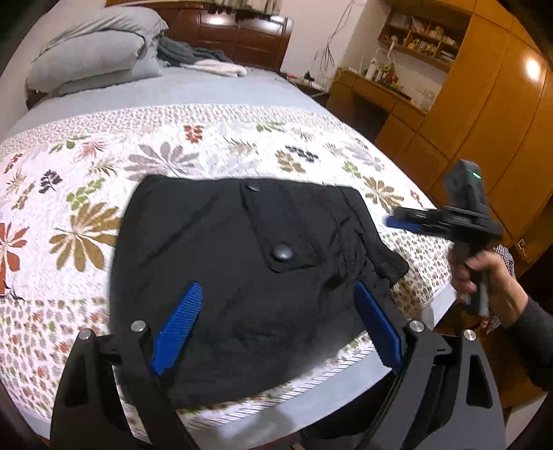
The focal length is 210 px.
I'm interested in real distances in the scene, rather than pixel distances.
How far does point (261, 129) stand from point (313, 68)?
1.89 meters

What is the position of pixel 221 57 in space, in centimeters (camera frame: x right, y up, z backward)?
(-36.8, 110.1, -102.6)

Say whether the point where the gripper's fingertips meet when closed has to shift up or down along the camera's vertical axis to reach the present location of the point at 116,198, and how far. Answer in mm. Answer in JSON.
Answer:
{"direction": "up", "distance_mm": 83}

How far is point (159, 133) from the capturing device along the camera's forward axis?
449mm

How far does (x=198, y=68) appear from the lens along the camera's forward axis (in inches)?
37.36

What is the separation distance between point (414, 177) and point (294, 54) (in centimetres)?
159.7

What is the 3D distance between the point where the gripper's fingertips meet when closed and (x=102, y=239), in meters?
0.25

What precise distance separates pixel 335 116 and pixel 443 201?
1.48 m

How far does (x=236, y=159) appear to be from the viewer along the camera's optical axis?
0.43 metres

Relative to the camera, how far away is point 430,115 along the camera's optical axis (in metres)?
1.17

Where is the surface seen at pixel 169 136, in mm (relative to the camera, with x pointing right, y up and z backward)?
(-272, 226, -451)

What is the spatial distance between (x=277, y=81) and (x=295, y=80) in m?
0.54

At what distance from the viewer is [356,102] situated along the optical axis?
1.84m

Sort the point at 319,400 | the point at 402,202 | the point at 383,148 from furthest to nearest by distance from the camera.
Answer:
the point at 383,148 > the point at 402,202 > the point at 319,400

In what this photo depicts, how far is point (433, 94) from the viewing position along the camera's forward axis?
4.730ft

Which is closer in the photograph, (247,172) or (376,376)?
(376,376)

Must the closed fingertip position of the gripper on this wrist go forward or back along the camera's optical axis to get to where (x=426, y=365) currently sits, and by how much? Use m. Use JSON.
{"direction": "back", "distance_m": 0.086}

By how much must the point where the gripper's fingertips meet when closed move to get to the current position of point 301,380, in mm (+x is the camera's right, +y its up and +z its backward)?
(26, -131, -54)

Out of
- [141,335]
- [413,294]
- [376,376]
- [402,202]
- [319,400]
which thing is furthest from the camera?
[402,202]

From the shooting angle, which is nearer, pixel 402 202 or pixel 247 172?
pixel 247 172

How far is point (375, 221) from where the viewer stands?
1.311 ft

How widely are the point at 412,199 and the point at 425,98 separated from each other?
2014 millimetres

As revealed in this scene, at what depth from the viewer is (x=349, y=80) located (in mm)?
1778

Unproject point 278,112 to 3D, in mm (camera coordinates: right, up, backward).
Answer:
(0, 421, -702)

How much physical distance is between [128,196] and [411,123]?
6.207ft

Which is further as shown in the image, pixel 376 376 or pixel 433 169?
pixel 433 169

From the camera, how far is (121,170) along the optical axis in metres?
0.33
